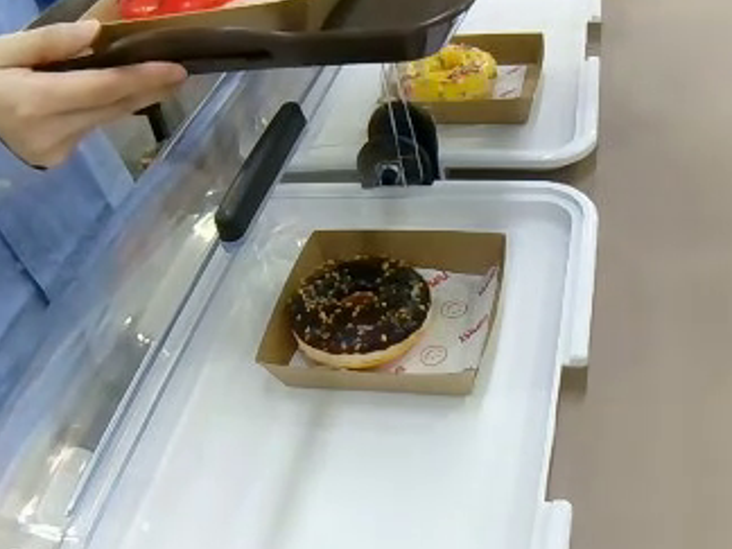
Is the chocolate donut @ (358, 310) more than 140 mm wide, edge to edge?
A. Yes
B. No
B.
